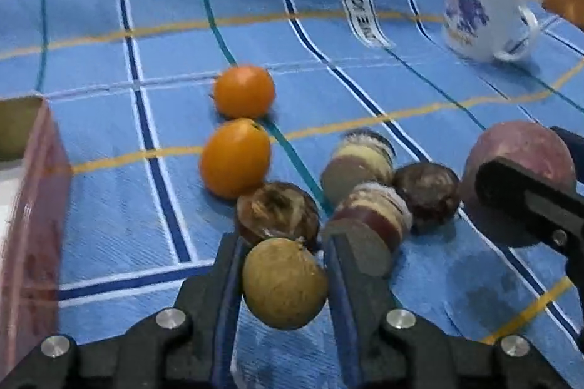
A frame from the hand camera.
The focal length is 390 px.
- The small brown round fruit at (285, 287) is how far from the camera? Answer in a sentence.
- That's 10.2 centimetres.
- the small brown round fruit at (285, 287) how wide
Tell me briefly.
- Just about 2.4 centimetres.
